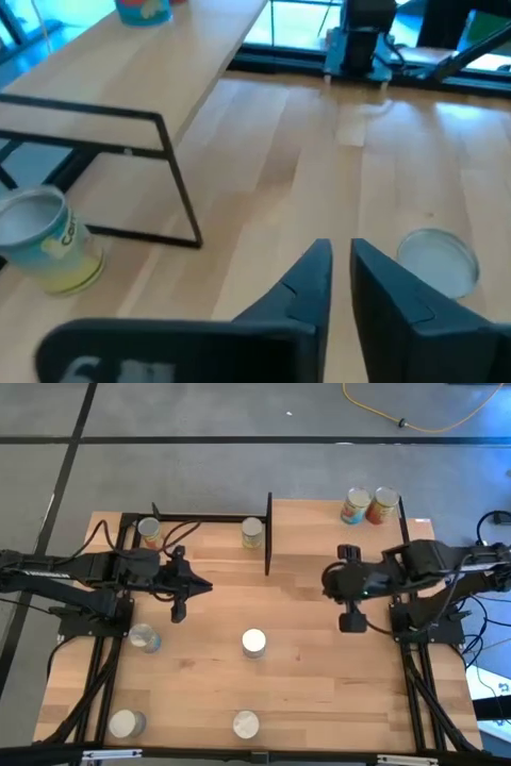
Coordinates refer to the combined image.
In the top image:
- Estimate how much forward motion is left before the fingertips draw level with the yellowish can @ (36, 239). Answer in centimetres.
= 16.3
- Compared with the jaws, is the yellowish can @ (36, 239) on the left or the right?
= left
